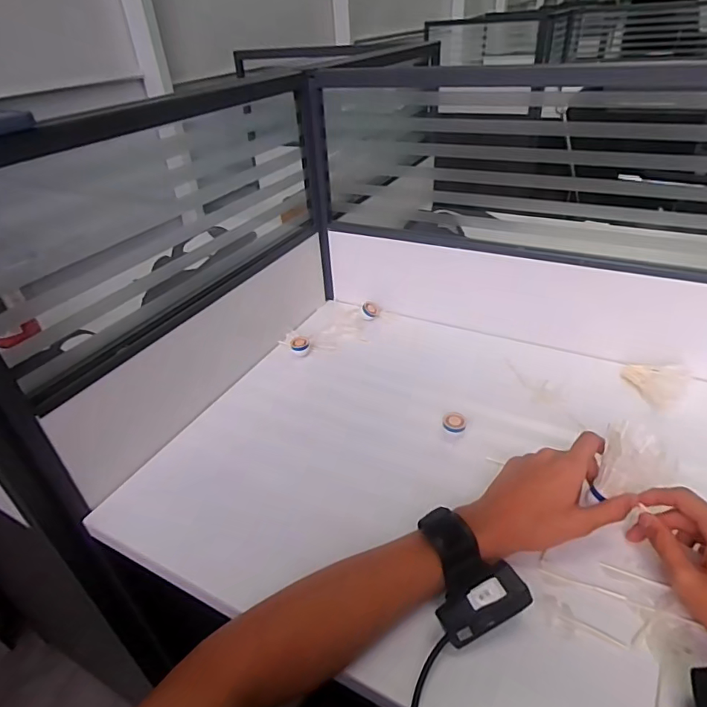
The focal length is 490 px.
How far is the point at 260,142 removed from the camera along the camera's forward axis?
4.359ft

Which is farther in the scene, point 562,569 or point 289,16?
point 289,16

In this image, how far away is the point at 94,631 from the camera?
1.45 meters

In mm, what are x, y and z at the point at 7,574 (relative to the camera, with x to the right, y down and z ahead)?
(-852, 546, 1197)

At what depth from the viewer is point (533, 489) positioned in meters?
0.42

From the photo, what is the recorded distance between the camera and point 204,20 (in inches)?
43.93

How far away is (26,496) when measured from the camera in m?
0.48

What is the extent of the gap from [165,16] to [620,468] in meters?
1.22

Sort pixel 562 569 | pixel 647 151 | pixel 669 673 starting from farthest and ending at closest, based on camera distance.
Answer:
pixel 647 151, pixel 562 569, pixel 669 673

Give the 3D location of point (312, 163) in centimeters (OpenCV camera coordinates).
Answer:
(-6.0, -27.5, 70.4)

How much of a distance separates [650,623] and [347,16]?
1900 mm

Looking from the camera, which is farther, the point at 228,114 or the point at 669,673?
the point at 228,114

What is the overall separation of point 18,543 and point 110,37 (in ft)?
3.76

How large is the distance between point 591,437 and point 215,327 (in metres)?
0.44

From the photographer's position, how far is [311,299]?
0.78 meters

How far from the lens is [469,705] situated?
0.35 meters

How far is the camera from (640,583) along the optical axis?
16.13 inches

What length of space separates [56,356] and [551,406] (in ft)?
1.84

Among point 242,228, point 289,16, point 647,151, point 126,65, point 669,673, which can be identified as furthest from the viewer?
point 289,16

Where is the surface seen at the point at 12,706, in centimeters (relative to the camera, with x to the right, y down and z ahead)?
(-77.5, 80.2, 110.3)

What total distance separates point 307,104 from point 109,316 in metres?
0.39

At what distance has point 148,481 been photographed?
1.836 feet

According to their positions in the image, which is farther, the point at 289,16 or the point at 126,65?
the point at 289,16
